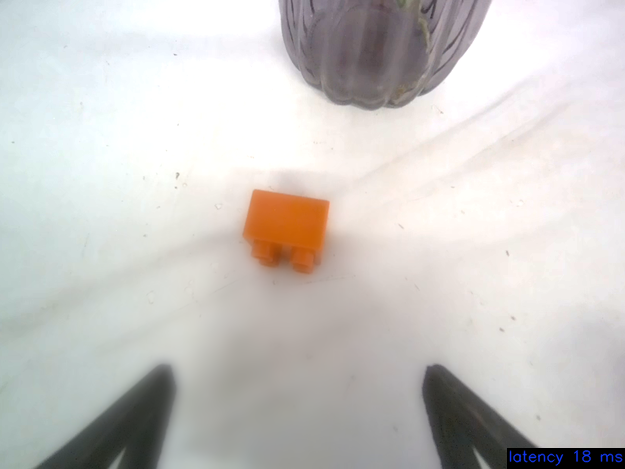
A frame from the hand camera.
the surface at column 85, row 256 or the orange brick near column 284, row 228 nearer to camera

The orange brick near column 284, row 228

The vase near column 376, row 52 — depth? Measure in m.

0.120 m

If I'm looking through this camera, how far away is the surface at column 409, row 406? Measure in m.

0.113 m

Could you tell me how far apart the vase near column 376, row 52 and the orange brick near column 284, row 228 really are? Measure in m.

0.087 m

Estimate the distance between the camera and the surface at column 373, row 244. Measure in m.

0.131 m

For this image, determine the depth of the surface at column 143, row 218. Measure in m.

0.137 m

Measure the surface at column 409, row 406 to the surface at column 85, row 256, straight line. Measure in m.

0.170 m

